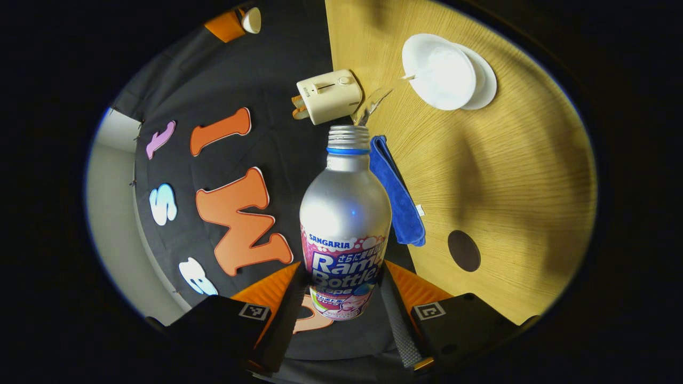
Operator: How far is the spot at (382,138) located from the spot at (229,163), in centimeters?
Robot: That's roughly 54.2 cm.
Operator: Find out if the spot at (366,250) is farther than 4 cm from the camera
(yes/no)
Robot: yes
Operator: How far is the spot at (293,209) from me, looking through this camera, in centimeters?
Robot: 52.7 cm or so.
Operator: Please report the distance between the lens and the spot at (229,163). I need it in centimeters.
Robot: Close to 53.6 cm.
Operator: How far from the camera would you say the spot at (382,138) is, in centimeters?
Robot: Its depth is about 40.2 cm.
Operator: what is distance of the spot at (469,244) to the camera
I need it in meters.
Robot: That's 0.211 m.
